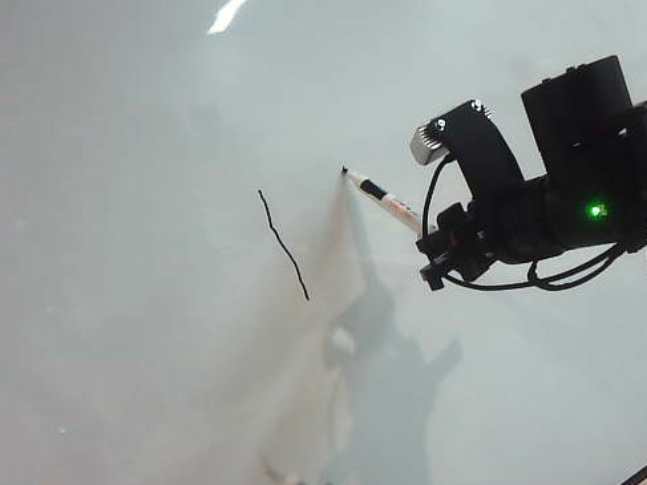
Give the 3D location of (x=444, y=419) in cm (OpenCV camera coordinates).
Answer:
(13.3, 19.4, 64.9)

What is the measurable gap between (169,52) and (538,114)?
313 millimetres

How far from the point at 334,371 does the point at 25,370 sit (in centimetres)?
26.5

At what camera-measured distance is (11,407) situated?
1.599ft

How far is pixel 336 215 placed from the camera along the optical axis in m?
0.59

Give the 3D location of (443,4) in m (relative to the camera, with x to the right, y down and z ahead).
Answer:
(0.124, -0.247, 0.630)

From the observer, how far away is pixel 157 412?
53.1cm

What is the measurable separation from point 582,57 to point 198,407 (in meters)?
0.58

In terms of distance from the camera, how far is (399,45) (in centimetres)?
61.2

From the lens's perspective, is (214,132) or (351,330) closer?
(214,132)

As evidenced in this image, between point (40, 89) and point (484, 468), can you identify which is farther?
point (484, 468)

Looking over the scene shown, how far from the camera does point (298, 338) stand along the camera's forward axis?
1.900 ft

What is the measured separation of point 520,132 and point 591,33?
0.17 meters

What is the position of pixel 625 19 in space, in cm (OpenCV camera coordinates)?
(37.4, -27.7, 73.7)

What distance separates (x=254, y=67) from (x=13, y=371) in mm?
320

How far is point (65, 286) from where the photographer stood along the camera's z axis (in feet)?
1.64

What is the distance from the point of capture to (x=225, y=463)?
555 mm

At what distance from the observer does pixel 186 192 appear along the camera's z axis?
534 mm

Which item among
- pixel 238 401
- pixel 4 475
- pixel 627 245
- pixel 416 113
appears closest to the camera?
pixel 627 245

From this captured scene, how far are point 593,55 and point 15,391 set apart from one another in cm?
69.8

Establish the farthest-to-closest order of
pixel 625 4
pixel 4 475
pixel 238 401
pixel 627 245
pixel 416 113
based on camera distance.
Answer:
pixel 625 4
pixel 416 113
pixel 238 401
pixel 4 475
pixel 627 245

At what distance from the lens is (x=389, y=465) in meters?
0.62

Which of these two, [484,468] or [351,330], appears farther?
[484,468]
